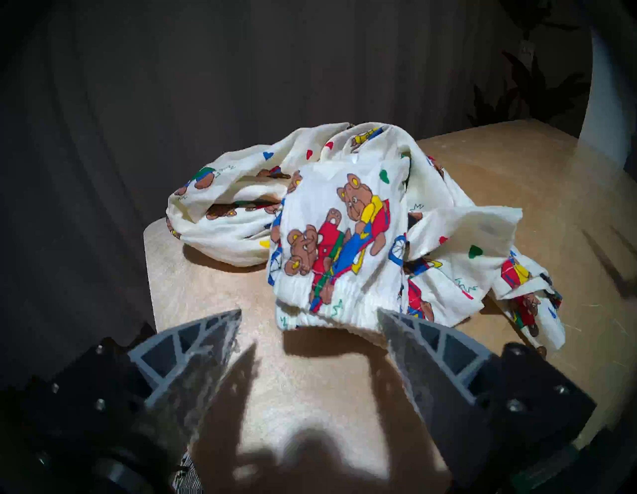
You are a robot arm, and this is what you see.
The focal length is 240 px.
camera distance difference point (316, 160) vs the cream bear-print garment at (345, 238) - 103 millimeters.
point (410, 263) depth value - 169 millimeters.
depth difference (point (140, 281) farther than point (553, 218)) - 562 millimeters.
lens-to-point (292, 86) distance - 748 millimeters.
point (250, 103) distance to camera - 712 millimeters.
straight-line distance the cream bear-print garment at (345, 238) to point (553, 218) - 319 millimeters.
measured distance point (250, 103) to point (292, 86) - 155 millimeters.
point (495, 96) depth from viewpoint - 1120 millimeters.
